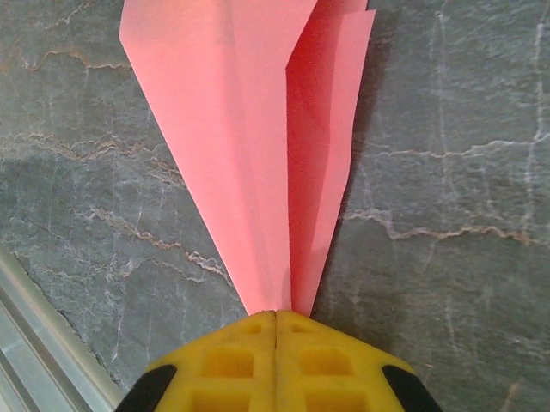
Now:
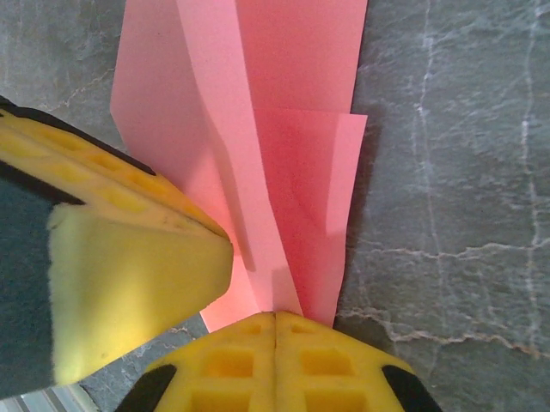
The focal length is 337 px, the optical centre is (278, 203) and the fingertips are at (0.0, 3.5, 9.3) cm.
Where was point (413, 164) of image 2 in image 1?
[429, 69]
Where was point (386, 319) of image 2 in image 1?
[387, 219]
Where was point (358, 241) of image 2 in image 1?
[366, 145]
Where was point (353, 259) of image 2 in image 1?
[360, 163]
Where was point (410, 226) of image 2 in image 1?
[419, 128]
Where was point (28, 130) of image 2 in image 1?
out of view
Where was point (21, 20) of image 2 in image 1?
out of view
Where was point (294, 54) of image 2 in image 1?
out of view
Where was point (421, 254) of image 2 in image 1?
[428, 154]
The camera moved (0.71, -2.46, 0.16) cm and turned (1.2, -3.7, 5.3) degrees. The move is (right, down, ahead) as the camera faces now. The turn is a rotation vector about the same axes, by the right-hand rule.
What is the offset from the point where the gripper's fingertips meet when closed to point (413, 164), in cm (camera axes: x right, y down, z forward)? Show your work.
Same point in image 1: (429, 69)
Lens distortion: small
Without the rotation = (429, 69) rotated by (-1.2, 3.7, -5.3) degrees = (441, 59)
Shift in y = 59 − 164 = -105 px
Pixels from centre = 59 − 203 = -144 px
Depth = (focal length × move down − pixels from centre × move ahead) / shift = (337 × (-2.46) − (-144) × 0.16) / (-105) = (-829.02 − (-23.04)) / (-105) = -805.98 / (-105) = 7.7 cm
Right of the camera = (x − centre x) × depth / focal length = (413 − 278) × 7.7 / 337 = 3.1 cm
Down from the camera = (y − centre y) × depth / focal length = (164 − 203) × 7.7 / 337 = -0.9 cm
Offset = (right, down, depth) − fingertips = (3.1, -0.9, 7.7) − (0.0, 3.5, 9.3) = (3.1, -4.4, -1.6) cm
If I closed now, would that point be between the fingertips? no
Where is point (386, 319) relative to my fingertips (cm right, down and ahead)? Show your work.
Same point in image 1: (387, 219)
Lens distortion: small
Without the rotation = (387, 219) rotated by (-1.2, 3.7, -5.3) degrees = (413, 215)
Shift in y = 215 − 319 = -104 px
Pixels from centre = 215 − 203 = 12 px
Depth = (focal length × move down − pixels from centre × move ahead) / shift = (337 × (-2.46) − 12 × 0.16) / (-104) = (-829.02 − 1.92) / (-104) = -830.94 / (-104) = 8.0 cm
Right of the camera = (x − centre x) × depth / focal length = (386 − 278) × 8.0 / 337 = 2.6 cm
Down from the camera = (y − centre y) × depth / focal length = (319 − 203) × 8.0 / 337 = 2.8 cm
Offset = (right, down, depth) − fingertips = (2.6, 2.8, 8.0) − (0.0, 3.5, 9.3) = (2.6, -0.7, -1.3) cm
If I closed now, would that point be between the fingertips? maybe
